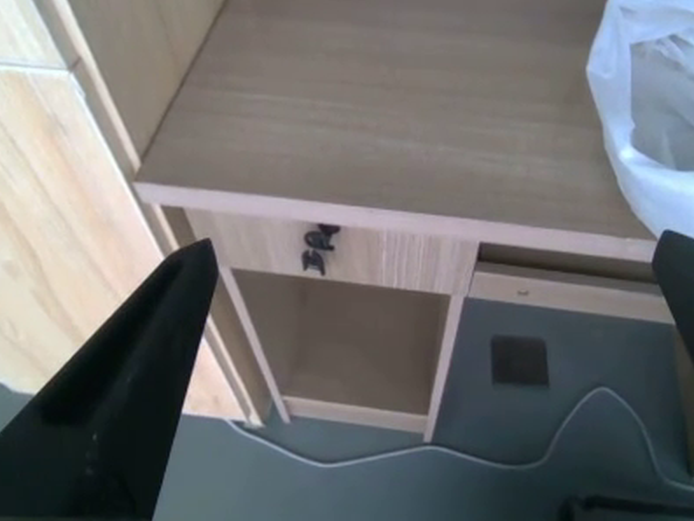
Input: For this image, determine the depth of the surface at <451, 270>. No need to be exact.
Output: Depth: 58 centimeters.
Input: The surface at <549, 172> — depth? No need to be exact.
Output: Approximately 52 centimeters.
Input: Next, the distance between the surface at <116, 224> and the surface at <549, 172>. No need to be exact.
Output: My estimate is 43 centimeters.
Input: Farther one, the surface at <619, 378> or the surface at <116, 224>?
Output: The surface at <619, 378> is the farther one.
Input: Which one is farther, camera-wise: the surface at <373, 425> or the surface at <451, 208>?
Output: the surface at <373, 425>
